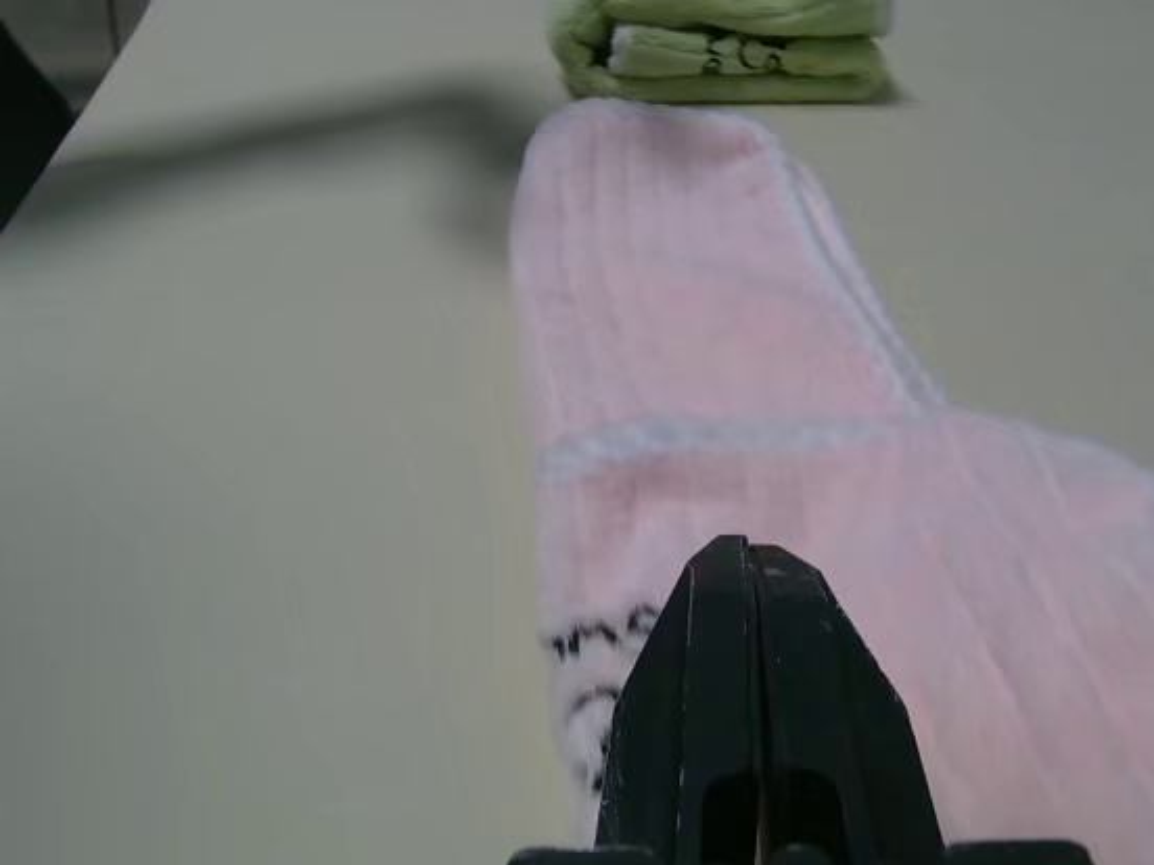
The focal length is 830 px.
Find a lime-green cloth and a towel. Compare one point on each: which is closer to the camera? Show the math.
Lime-green cloth: pixel (638, 51), depth: about 41.1 cm
Towel: pixel (1113, 673), depth: about 12.6 cm
Compare the depths: 12.6 < 41.1
Closer to the camera: towel
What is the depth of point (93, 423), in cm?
24.4
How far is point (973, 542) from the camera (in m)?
0.15
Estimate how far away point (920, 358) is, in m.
0.28
